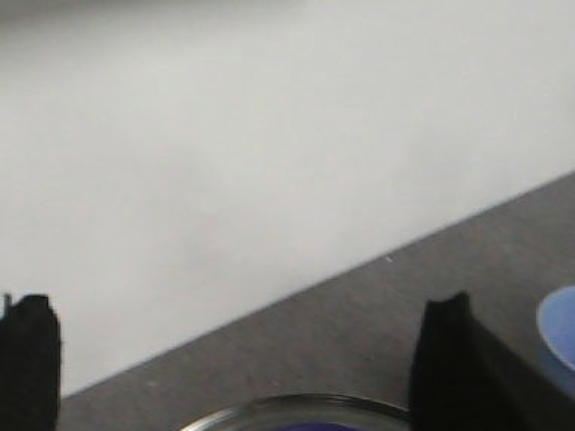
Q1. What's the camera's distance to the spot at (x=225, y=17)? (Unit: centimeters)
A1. 44.4 centimeters

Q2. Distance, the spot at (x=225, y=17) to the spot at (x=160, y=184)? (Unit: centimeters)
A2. 11.4 centimeters

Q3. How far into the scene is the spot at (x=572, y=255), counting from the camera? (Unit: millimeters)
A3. 646 millimeters

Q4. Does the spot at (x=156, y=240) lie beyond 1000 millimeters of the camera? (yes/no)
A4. no

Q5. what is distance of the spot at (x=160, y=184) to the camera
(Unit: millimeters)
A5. 474 millimeters

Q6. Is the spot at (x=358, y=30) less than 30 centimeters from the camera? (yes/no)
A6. no

